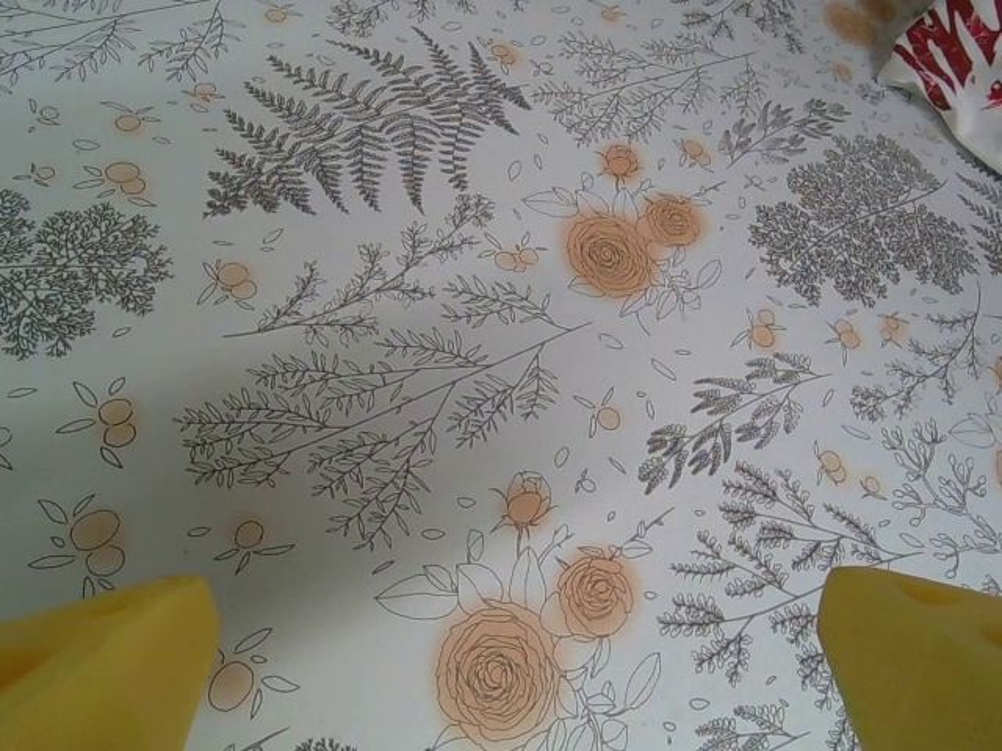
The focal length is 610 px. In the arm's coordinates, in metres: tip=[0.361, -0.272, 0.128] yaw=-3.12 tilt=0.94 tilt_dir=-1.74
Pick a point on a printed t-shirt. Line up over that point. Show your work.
Printed t-shirt: at (947, 47)
Going straight down, the gripper lands at: (428, 642)
Offset right in the image ~ 0.294 m
Offset up in the image ~ 0.328 m
Image right, in the arm's axes = (cos(yaw), sin(yaw)) = (cos(-3.12), sin(-3.12)) = (-1.000, -0.022)
Image up, in the arm's axes = (-sin(yaw), cos(yaw)) = (0.022, -1.000)
Move = offset right * image right + offset up * image up = 0.294 * (-1.000, -0.022) + 0.328 * (0.022, -1.000) = (-0.287, -0.334) m
New position = tip + move = (0.361, -0.272) + (-0.287, -0.334) = (0.074, -0.606) m
Length of the move = sqrt((-0.287)**2 + (-0.334)**2) = 0.440 m
Already lined up (within 0.02 m)? 0.440 >= 0.02, so no
